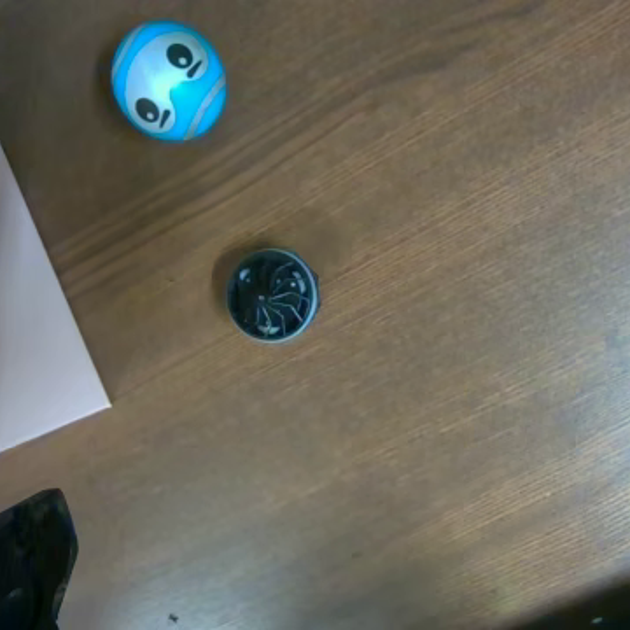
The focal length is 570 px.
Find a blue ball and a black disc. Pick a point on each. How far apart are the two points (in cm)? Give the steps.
Blue ball: pixel (167, 79), depth ~ 28.3 cm
Black disc: pixel (272, 293), depth ~ 31.7 cm
Difference across the image ~ 11.6 cm
Depth difference = 31.7 - 28.3 = 3.4 cm
Total distance = sqrt(difference across the image**2 + depth difference**2) = sqrt(11.6**2 + 3.4**2) = 12.1 cm
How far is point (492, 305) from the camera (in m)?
0.321
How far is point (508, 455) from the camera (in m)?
0.327
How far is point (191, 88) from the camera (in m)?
0.288
